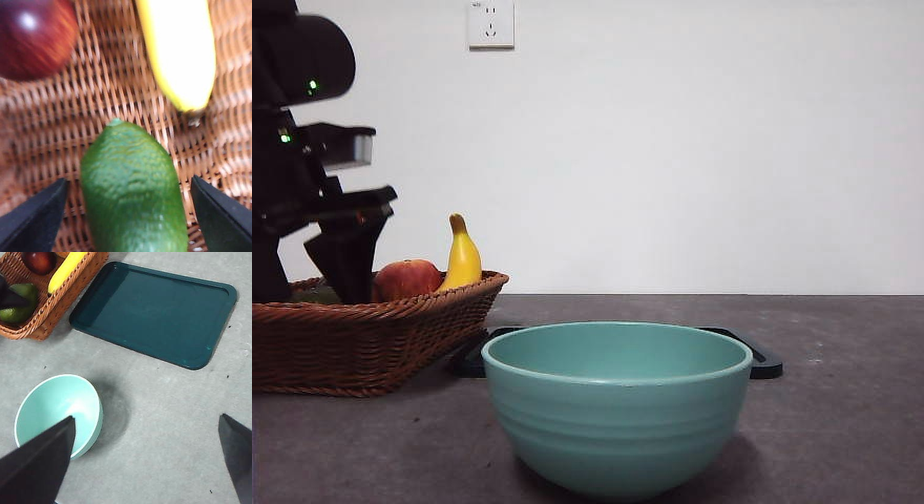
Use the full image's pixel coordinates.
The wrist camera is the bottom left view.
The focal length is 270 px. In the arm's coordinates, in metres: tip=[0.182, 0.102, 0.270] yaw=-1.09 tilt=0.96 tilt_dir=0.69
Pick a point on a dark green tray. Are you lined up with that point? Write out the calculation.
Dark green tray: at (154, 314)
Going straight down, the gripper lands at: (203, 490)
Error right in the picture ≈ -0.052 m
Error up in the picture ≈ 0.270 m
Picture right, in the arm's axes = (cos(yaw), sin(yaw)) = (cos(-1.09), sin(-1.09)) = (0.462, -0.887)
Picture up, in the arm's axes = (-sin(yaw), cos(yaw)) = (0.887, 0.462)
Move = error right × picture right + error up × picture up = -0.052 × (0.462, -0.887) + 0.270 × (0.887, 0.462) = (0.215, 0.171) m
Goal = tip + move = (0.182, 0.102) + (0.215, 0.171) = (0.397, 0.273) m
Length of the move = √(0.215² + 0.171²) = 0.275 m
Lined up (within 0.02 m)? 0.275 ≥ 0.02, so no
